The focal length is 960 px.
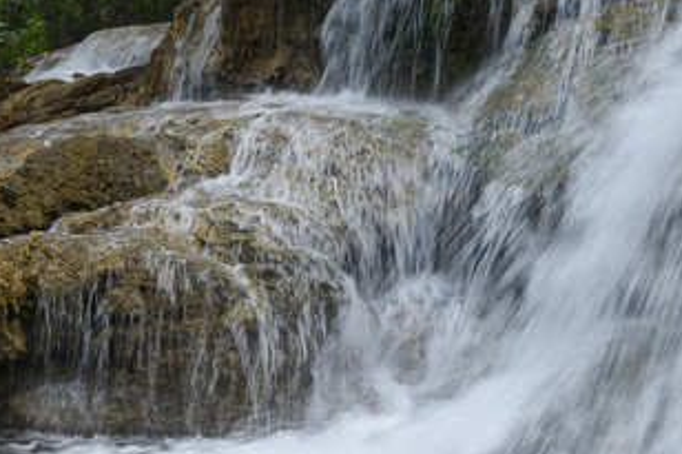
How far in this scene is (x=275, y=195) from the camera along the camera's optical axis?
7812mm

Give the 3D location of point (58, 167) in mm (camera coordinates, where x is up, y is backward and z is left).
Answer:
(471, -7970, 2241)

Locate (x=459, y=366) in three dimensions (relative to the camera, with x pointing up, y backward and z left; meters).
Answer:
(-0.99, -6.72, -0.84)

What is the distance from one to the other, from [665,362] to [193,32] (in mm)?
7823

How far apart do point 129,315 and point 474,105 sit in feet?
13.5

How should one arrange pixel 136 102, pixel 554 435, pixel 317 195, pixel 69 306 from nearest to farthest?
1. pixel 554 435
2. pixel 69 306
3. pixel 317 195
4. pixel 136 102

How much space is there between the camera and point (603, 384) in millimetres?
5580

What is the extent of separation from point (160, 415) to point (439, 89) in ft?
16.2

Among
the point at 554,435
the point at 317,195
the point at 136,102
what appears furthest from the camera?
the point at 136,102

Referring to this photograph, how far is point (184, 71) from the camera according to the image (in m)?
11.5

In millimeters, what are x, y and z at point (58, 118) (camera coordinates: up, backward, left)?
(1155, -10725, 3008)

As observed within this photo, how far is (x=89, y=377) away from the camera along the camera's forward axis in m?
6.53

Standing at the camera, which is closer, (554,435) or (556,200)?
(554,435)

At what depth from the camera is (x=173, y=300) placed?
260 inches

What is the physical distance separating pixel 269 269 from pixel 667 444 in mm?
3075

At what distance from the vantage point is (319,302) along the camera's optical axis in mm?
6882

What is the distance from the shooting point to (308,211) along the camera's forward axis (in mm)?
7566

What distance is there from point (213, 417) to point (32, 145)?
12.6 feet

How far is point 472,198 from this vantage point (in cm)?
784

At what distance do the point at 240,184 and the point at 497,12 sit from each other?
11.5 ft

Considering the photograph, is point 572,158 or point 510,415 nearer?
point 510,415

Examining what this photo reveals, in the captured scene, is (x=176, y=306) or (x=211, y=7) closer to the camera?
(x=176, y=306)

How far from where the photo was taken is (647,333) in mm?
5821
